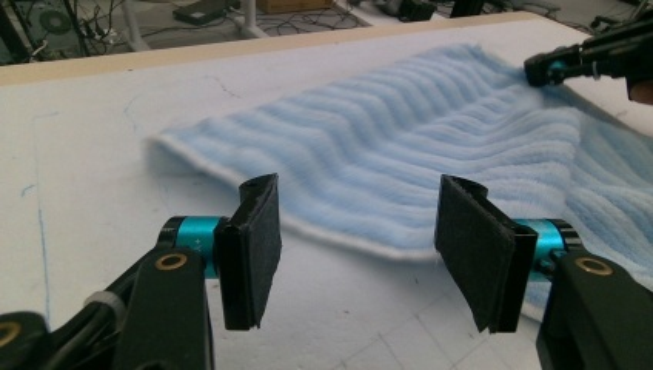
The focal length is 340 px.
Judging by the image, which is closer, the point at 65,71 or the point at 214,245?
the point at 214,245

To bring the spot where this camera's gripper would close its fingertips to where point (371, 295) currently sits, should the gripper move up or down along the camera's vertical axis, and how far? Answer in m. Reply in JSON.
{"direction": "down", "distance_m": 0.043}

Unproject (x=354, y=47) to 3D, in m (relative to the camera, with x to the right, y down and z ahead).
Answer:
(0.030, -0.148, 0.357)

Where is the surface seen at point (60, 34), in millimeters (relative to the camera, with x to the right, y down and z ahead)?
(-959, -542, 1196)

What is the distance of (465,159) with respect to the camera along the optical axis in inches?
8.96

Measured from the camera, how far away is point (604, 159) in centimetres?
24.7

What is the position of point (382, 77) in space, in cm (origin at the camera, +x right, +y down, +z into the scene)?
(4.4, -8.4, 26.2)

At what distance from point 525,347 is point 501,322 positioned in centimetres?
9.9

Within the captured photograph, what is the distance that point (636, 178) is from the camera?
0.238 m

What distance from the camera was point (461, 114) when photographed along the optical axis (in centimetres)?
26.9

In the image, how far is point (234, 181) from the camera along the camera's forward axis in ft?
0.614

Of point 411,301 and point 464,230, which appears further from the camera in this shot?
point 411,301

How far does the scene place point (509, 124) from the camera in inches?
10.08

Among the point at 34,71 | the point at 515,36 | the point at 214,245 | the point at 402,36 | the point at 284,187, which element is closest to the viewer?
the point at 214,245

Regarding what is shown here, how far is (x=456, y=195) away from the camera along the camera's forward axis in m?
0.088

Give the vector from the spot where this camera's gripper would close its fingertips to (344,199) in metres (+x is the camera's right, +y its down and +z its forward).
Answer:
(0.000, 0.001, 0.080)

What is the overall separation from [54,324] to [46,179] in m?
0.094

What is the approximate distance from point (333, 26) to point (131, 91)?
210.6cm

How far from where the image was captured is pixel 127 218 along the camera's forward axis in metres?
0.167

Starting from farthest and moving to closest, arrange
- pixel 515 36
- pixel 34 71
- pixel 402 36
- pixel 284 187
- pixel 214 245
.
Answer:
1. pixel 515 36
2. pixel 402 36
3. pixel 34 71
4. pixel 284 187
5. pixel 214 245

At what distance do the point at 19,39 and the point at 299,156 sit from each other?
146.1cm

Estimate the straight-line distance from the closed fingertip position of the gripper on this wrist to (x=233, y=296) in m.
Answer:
0.053

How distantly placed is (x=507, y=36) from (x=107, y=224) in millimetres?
502

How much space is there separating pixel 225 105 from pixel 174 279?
0.207 meters

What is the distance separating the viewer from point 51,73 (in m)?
0.253

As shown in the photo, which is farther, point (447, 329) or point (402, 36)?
point (402, 36)

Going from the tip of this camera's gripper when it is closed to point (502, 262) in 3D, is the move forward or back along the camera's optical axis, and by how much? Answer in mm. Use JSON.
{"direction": "back", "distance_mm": 45}
